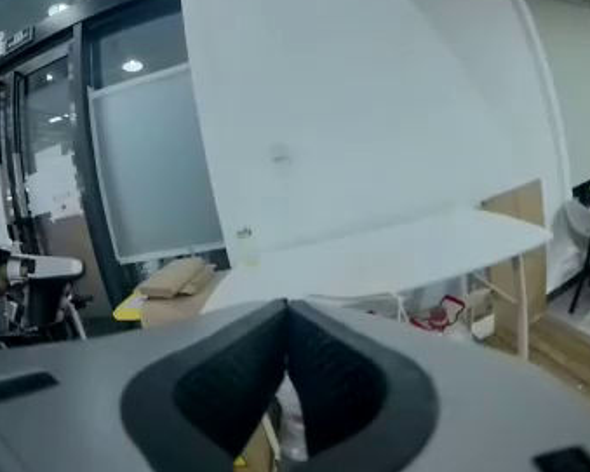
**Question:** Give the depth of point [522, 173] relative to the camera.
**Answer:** Maybe 136.2 centimeters.

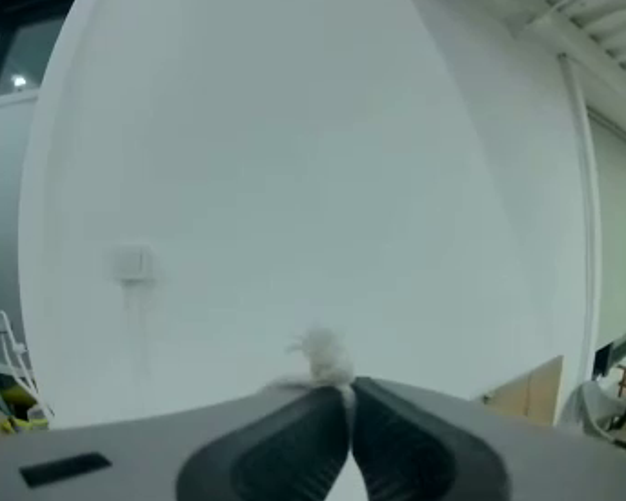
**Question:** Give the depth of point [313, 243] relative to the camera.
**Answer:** Maybe 74.7 centimeters.

